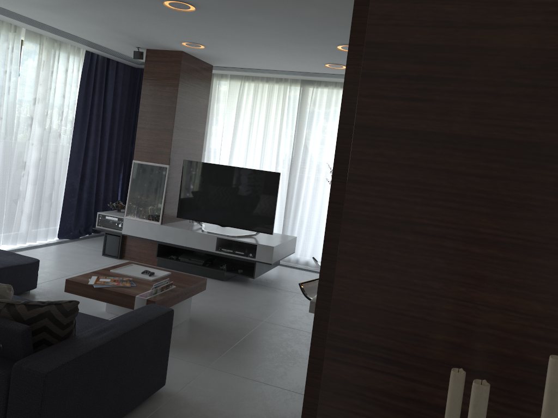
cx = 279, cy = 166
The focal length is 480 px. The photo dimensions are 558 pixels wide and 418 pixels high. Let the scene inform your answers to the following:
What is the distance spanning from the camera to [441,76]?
680mm

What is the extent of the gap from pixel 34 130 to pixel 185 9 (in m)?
3.07

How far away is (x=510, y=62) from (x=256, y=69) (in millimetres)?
5702

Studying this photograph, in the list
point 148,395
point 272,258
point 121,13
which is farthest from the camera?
point 272,258

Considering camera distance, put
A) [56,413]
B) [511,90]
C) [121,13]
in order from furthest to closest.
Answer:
[121,13] → [56,413] → [511,90]

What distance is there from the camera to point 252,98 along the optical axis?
6909mm

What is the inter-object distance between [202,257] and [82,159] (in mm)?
2359

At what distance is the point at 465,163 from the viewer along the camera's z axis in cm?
67

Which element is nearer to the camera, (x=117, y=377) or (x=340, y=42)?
(x=117, y=377)

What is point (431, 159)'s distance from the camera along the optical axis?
683mm

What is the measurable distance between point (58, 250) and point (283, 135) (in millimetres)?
3255

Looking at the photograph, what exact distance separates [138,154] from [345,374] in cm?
539

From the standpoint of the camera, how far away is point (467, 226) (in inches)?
26.2

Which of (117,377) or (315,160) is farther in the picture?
(315,160)

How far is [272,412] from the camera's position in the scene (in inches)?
110

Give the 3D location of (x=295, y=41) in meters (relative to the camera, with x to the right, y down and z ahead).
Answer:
(0.15, -1.16, 4.46)

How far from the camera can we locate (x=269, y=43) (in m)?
4.70

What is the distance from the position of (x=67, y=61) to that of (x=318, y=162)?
351cm

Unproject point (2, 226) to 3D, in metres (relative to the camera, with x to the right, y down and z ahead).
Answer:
(-3.20, 0.70, 5.57)

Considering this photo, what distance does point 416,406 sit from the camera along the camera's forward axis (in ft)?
2.24

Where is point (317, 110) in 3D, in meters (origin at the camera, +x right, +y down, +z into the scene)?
(0.53, -0.77, 6.60)

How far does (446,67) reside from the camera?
68 cm

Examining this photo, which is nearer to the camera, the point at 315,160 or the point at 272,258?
the point at 272,258
